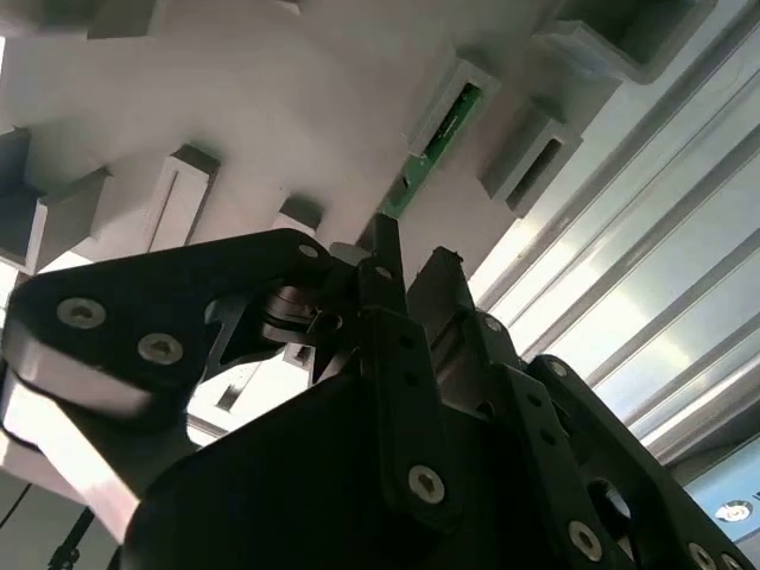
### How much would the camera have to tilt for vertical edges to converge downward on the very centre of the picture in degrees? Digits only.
30

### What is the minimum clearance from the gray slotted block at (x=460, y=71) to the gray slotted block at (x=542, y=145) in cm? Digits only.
2.1

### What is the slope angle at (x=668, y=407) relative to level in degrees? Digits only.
0

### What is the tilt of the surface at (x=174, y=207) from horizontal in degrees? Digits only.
6

